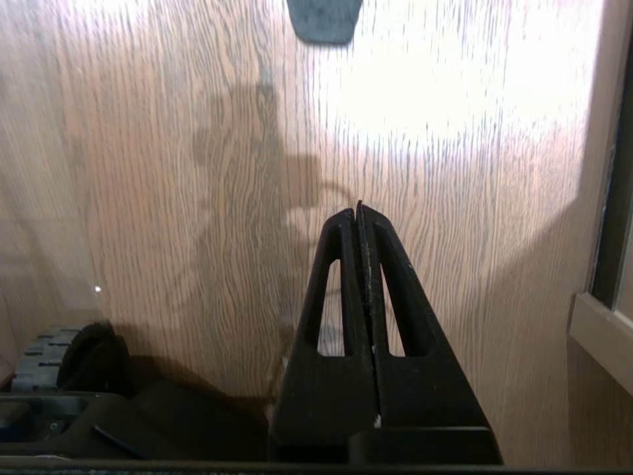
greater camera distance (point (162, 444), point (621, 295)): Point (621, 295)
distance camera to point (598, 351): 48.4 centimeters
line length point (621, 295) to point (443, 128): 27.1 centimeters
point (179, 399) distance to camera: 52.0 centimeters
depth reading for point (115, 173): 50.9 centimeters
point (414, 58) depth: 46.4 centimeters
point (443, 128) depth (from camera): 48.5 centimeters
Euclidean distance point (598, 351) to point (162, 444): 47.9 centimeters
